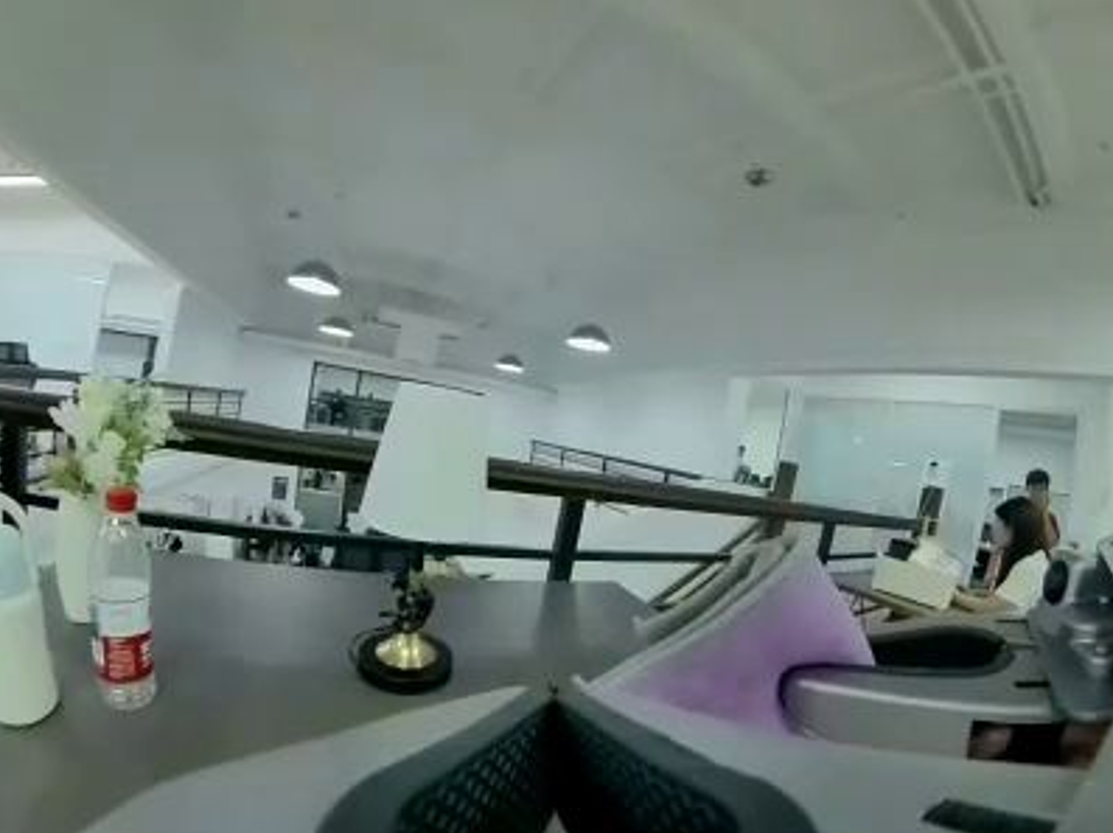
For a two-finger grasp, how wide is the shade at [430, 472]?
131 mm
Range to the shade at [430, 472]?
462 mm
